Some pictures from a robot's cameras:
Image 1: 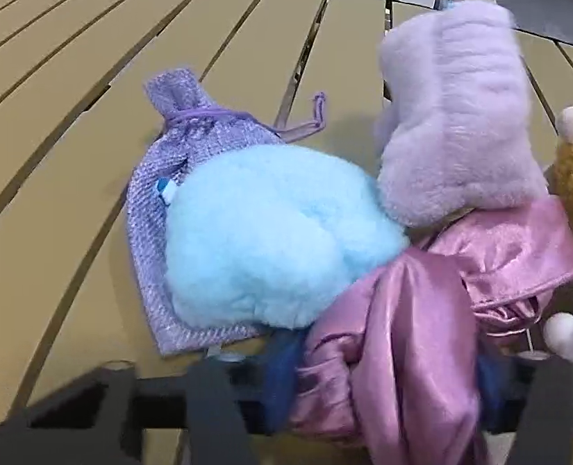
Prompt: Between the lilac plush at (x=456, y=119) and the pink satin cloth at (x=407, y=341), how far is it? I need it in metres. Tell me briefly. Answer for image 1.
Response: ~0.073 meters

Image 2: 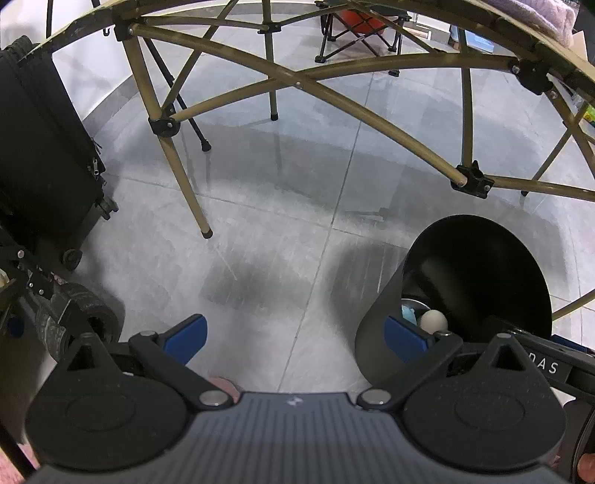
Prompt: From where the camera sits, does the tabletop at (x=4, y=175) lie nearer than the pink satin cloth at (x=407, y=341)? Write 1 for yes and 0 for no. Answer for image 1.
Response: 0

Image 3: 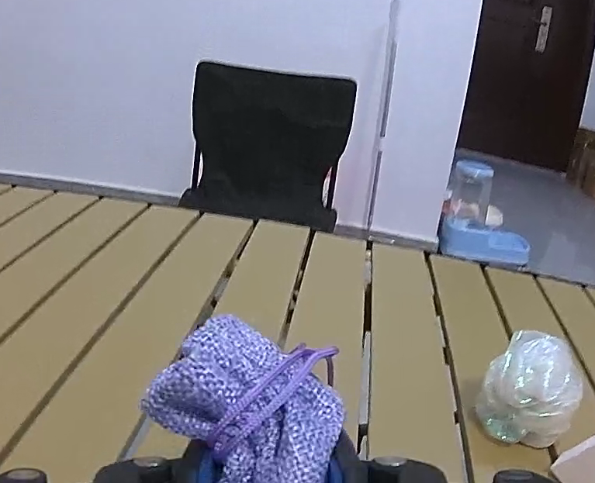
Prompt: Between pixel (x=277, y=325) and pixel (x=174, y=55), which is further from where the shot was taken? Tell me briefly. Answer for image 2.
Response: pixel (x=174, y=55)

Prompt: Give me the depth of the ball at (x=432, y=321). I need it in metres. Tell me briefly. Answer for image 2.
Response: Roughly 0.459 meters from the viewpoint.

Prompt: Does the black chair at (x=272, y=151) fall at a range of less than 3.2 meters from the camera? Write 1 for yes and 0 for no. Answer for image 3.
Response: 1

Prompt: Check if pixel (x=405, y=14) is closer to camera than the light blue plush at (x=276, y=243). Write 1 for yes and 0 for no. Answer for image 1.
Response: 0

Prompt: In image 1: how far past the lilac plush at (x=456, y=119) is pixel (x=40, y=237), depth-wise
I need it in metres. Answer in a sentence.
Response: It's 0.053 meters deeper.

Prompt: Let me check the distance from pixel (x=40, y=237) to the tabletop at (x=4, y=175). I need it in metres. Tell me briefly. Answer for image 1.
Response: Just about 0.055 meters.

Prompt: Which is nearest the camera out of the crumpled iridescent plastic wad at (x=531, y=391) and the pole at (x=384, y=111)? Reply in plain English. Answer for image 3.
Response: The crumpled iridescent plastic wad, by the look of it.

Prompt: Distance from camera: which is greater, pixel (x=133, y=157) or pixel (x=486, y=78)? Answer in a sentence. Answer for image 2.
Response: That's pixel (x=486, y=78).

